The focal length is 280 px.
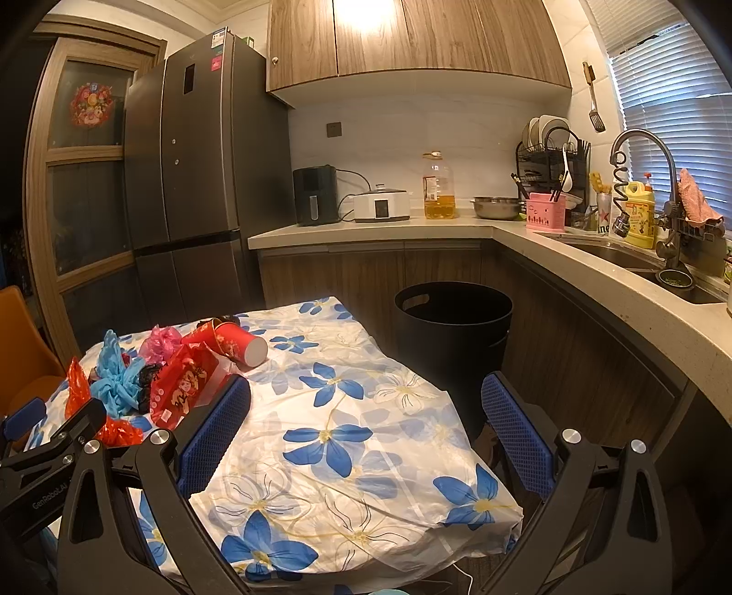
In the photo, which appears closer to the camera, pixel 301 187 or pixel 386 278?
pixel 386 278

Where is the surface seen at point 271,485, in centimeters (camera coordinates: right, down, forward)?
(-10.0, 20.3, 24.8)

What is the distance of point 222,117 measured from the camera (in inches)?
32.44

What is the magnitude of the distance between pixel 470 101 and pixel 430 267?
1.08 m

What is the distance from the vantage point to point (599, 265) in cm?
36.4

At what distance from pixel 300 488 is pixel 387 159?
1549mm

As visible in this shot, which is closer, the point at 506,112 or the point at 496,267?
the point at 496,267

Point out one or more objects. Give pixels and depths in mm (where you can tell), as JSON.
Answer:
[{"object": "black bin", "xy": [453, 329], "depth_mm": 401}, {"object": "oil bottle", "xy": [439, 187], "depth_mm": 1252}, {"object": "red paper cup", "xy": [238, 345], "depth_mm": 421}, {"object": "sink", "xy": [640, 261]}, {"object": "counter", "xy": [411, 224], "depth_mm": 1064}]

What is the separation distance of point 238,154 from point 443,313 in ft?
3.29

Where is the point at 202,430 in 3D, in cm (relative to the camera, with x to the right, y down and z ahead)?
(-5.3, 4.3, 7.5)

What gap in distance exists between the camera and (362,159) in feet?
4.76

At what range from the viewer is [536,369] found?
2.014ft

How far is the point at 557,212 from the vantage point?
0.78m

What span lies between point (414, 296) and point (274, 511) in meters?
0.48

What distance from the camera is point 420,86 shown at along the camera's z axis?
1.15m

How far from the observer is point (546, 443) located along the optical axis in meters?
0.07

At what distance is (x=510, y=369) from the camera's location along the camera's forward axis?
81.0 cm

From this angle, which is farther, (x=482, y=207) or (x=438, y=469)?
(x=482, y=207)
